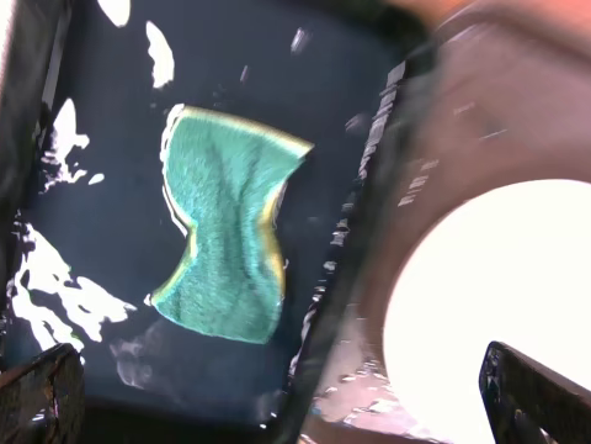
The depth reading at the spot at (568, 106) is 9.9 in.
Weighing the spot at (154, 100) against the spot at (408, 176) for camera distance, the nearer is the spot at (154, 100).
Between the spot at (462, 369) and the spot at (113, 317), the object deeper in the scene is the spot at (462, 369).
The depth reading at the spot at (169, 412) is 9.9 in.
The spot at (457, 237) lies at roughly 10.2 in from the camera.
